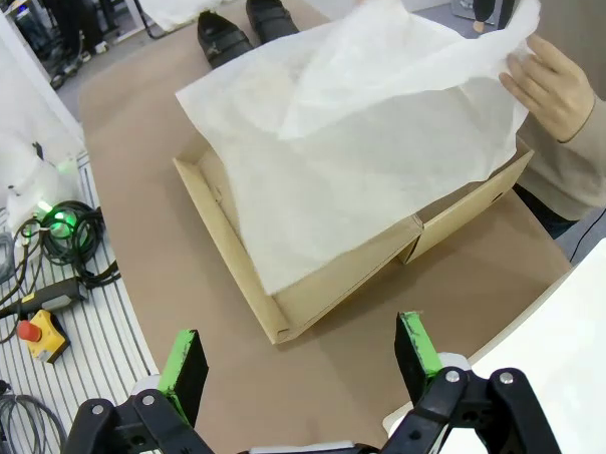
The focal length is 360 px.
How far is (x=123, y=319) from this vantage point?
62.1 centimetres

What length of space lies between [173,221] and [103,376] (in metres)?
0.335

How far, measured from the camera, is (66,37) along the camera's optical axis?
2.229 metres

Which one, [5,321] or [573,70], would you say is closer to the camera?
[573,70]

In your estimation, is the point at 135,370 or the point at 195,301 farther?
the point at 135,370

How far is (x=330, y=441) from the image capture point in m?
0.389

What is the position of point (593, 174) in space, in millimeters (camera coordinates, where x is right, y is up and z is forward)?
(498, 91, 475)

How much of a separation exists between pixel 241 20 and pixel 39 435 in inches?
40.65

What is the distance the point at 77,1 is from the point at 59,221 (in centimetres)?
253.5

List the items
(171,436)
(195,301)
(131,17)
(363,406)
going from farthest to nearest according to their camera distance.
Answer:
(131,17) > (195,301) > (363,406) > (171,436)

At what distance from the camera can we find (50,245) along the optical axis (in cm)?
64.5

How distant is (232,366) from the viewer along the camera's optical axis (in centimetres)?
44.0

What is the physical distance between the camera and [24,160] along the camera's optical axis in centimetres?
57.7

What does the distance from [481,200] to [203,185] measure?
1.332 feet

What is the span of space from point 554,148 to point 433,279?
0.336 metres

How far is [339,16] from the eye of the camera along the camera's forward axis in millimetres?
2258

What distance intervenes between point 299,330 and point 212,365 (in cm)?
12.9

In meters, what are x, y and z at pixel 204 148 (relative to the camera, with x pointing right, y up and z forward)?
(-0.168, 0.133, 0.592)

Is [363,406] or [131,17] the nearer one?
[363,406]

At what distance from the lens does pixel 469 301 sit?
0.449 meters

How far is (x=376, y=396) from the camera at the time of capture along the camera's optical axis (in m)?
0.408

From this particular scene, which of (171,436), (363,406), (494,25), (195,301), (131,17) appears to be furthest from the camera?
(131,17)

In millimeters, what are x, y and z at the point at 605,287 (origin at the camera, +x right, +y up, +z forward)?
(340, -67, 302)
